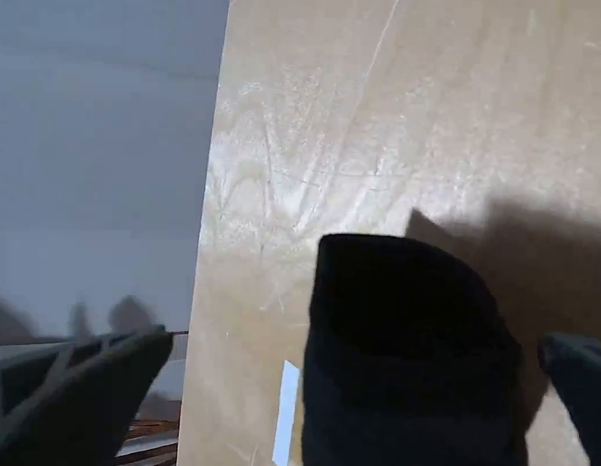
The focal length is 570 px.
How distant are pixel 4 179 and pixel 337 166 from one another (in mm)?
1483

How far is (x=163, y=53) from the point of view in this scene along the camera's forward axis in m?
1.409

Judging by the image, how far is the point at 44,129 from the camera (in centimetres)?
147.0

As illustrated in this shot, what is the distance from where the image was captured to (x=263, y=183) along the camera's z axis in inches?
9.51

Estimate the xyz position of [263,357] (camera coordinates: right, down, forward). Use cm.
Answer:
(-1.6, 5.3, 24.1)

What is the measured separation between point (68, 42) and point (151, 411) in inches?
38.50

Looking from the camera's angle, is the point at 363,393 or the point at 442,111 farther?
the point at 442,111

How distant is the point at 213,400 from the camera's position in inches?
11.06

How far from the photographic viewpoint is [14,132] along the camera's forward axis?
1.433 meters

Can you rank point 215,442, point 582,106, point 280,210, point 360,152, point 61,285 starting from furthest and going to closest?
point 61,285 > point 215,442 > point 280,210 > point 360,152 > point 582,106

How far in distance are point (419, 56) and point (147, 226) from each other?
62.51 inches

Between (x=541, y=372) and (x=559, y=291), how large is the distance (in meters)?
0.020

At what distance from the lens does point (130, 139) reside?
158.8 centimetres

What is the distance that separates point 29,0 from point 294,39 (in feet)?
4.120

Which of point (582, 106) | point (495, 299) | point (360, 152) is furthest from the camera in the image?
point (360, 152)

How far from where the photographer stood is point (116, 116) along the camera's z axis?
5.101 feet

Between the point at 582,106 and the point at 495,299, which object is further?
the point at 495,299

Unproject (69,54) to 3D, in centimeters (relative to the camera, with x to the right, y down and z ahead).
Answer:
(-61.4, -46.2, 145.1)

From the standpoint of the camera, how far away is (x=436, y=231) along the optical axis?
15.6cm

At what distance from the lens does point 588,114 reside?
11.7 centimetres

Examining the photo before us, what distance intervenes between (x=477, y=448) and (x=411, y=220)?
0.218 feet

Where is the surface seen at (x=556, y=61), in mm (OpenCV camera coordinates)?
(60, -40, 123)

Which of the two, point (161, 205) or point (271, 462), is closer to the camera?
point (271, 462)
